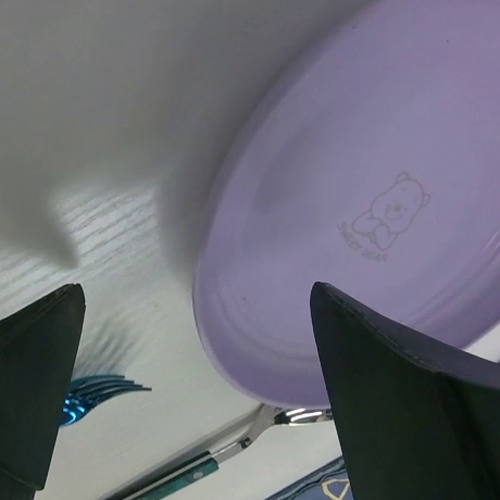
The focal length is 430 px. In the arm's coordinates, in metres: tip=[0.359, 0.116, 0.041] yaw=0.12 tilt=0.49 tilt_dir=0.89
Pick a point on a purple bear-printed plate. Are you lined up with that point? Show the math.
Purple bear-printed plate: pixel (376, 178)
Going straight down, the gripper lands at: (172, 257)
Offset right in the picture ≈ 0.088 m
Offset up in the picture ≈ 0.023 m
Picture right, in the arm's axes = (cos(yaw), sin(yaw)) = (cos(0.12), sin(0.12)) = (0.993, 0.120)
Picture up, in the arm's axes = (-sin(yaw), cos(yaw)) = (-0.120, 0.993)
Move = offset right × picture right + offset up × picture up = 0.088 × (0.993, 0.120) + 0.023 × (-0.120, 0.993) = (0.085, 0.033) m
Target = tip + move = (0.359, 0.116) + (0.085, 0.033) = (0.444, 0.149) m
Distance to move = √(0.085² + 0.033²) = 0.091 m
Lined up (within 0.02 m)? 0.091 ≥ 0.02, so no
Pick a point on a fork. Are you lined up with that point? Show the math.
Fork: pixel (89, 391)
Going straight down, the gripper lands at: (172, 257)
Offset right in the picture ≈ -0.042 m
Offset up in the picture ≈ -0.064 m
Picture right, in the arm's axes = (cos(yaw), sin(yaw)) = (cos(0.12), sin(0.12)) = (0.993, 0.120)
Picture up, in the arm's axes = (-sin(yaw), cos(yaw)) = (-0.120, 0.993)
Move = offset right × picture right + offset up × picture up = -0.042 × (0.993, 0.120) + (-0.064) × (-0.120, 0.993) = (-0.034, -0.069) m
Target = tip + move = (0.359, 0.116) + (-0.034, -0.069) = (0.325, 0.047) m
Distance to move = √((-0.034)² + (-0.069)²) = 0.077 m
Lined up (within 0.02 m)? 0.077 ≥ 0.02, so no
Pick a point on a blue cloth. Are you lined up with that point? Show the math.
Blue cloth: pixel (325, 484)
Going straight down, the gripper lands at: (172, 257)
Offset right in the picture ≈ 0.114 m
Offset up in the picture ≈ -0.239 m
Picture right, in the arm's axes = (cos(yaw), sin(yaw)) = (cos(0.12), sin(0.12)) = (0.993, 0.120)
Picture up, in the arm's axes = (-sin(yaw), cos(yaw)) = (-0.120, 0.993)
Move = offset right × picture right + offset up × picture up = 0.114 × (0.993, 0.120) + (-0.239) × (-0.120, 0.993) = (0.142, -0.224) m
Target = tip + move = (0.359, 0.116) + (0.142, -0.224) = (0.501, -0.108) m
Distance to move = √(0.142² + (-0.224)²) = 0.265 m
Lined up (within 0.02 m)? 0.265 ≥ 0.02, so no
